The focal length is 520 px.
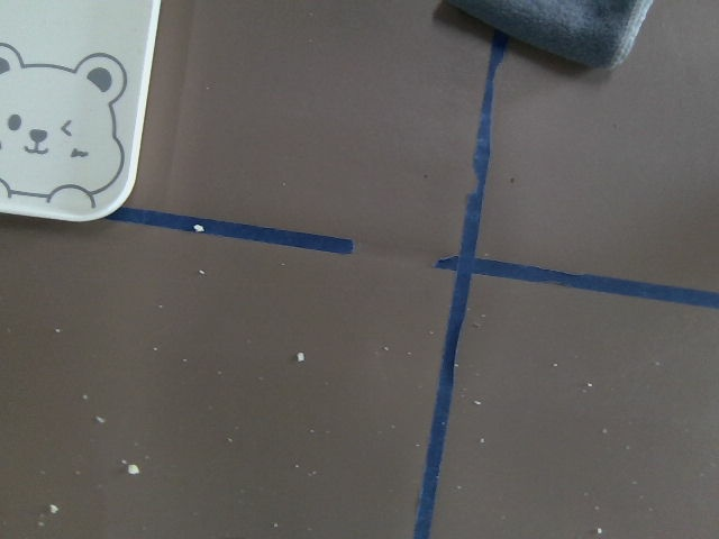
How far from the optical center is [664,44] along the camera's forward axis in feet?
1.085

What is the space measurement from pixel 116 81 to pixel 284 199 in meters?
0.135

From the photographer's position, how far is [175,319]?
335mm

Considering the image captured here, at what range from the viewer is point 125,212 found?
33.7cm

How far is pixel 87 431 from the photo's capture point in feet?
1.096

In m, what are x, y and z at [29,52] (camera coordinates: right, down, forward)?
(-0.218, -0.142, 0.340)

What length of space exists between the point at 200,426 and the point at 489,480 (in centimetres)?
18.6

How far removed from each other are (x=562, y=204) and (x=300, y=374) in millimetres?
198

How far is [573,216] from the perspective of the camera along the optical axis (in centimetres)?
32.9

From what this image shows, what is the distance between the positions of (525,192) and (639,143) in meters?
0.079

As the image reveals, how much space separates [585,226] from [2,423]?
39.6 cm

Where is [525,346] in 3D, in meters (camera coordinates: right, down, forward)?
(0.104, 0.050, 0.328)

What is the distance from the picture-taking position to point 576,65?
0.332 m

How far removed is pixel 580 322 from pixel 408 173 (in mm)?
144

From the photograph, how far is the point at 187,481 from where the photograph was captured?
331 mm

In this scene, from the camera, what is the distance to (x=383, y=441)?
0.328 metres

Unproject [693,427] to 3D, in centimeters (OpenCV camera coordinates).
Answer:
(20.8, 10.0, 32.3)

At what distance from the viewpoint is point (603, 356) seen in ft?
1.070
